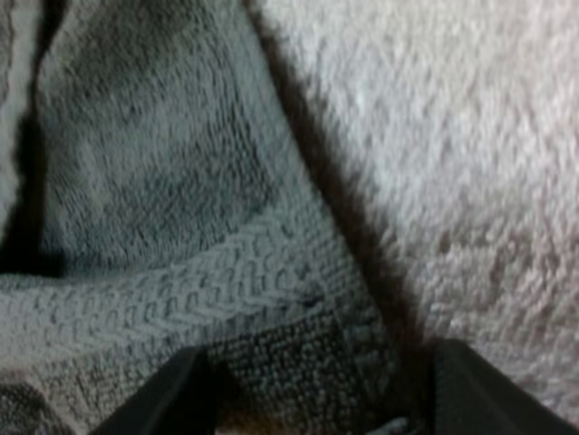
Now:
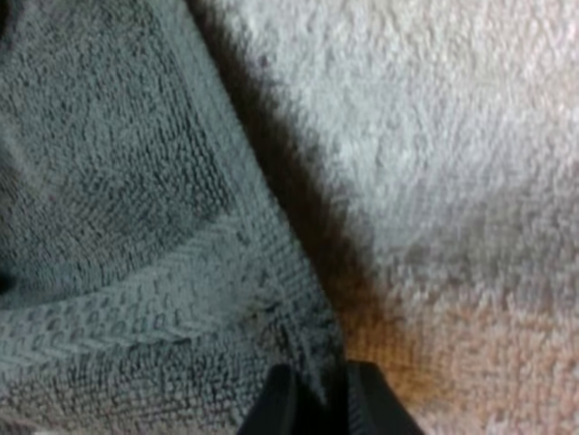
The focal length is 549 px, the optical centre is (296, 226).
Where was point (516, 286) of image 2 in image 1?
out of view
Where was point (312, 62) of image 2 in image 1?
[427, 154]
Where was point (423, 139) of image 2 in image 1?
[554, 261]
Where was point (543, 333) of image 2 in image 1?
out of view
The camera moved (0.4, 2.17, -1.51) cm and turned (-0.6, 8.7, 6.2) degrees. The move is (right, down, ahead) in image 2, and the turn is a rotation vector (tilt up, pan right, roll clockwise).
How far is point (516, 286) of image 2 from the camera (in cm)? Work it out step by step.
Same point in image 1: out of view, so can't triangulate
Depth ≈ 13.4 cm
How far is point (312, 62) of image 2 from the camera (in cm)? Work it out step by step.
Same point in image 1: (427, 154)
Lens distortion: small
Corrected for the turn = (427, 154) rotated by (0.6, -8.7, -6.2) degrees = (333, 141)
Parallax in y = 141 - 62 = 79 px
Pixels from centre = 141 - 226 = -85 px
Depth = (focal length · move down - pixels from centre · move ahead) / parallax = (549 · 2.17 - (-85) · (-1.51)) / 79 = (1191.33 - 128.35) / 79 = 1062.98 / 79 = 13.5 cm
